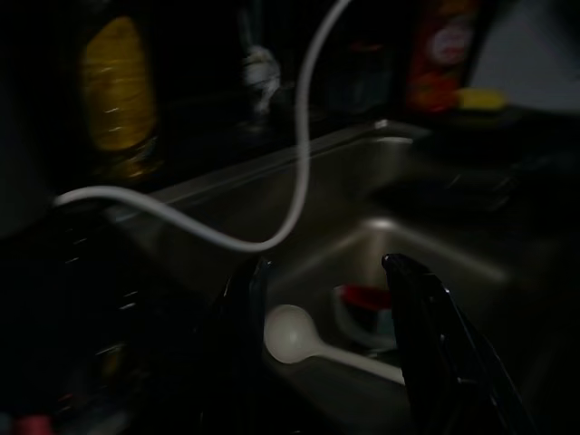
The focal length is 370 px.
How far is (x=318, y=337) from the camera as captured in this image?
51.5cm

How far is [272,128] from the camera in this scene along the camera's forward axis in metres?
0.56

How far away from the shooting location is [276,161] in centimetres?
53.4

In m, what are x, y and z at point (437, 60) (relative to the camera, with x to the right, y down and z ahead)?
(0.257, -0.276, 0.650)

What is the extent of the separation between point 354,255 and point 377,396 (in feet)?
0.89

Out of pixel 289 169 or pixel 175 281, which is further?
pixel 289 169

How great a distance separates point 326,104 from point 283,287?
353 millimetres

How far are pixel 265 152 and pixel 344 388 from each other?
1.075 feet

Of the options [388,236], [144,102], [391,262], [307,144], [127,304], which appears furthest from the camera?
[388,236]

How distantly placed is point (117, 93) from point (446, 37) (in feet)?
1.78

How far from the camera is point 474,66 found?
0.80 m

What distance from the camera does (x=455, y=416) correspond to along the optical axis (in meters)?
0.06

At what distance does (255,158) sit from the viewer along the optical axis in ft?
1.69

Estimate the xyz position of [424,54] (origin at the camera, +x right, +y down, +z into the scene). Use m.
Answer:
(0.235, -0.287, 0.652)

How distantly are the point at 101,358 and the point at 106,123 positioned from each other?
0.930 ft

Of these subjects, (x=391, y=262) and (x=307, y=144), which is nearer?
(x=391, y=262)

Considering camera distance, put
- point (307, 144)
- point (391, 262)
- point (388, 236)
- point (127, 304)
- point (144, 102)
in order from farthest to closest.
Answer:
1. point (388, 236)
2. point (307, 144)
3. point (144, 102)
4. point (127, 304)
5. point (391, 262)

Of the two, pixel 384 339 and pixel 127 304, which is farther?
pixel 384 339

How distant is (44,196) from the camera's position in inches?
13.17

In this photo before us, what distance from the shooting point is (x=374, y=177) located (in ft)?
2.22

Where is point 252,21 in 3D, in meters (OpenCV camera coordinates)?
(-0.053, -0.259, 0.487)

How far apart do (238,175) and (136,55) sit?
181 millimetres

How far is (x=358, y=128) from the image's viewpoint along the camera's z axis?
2.158 feet
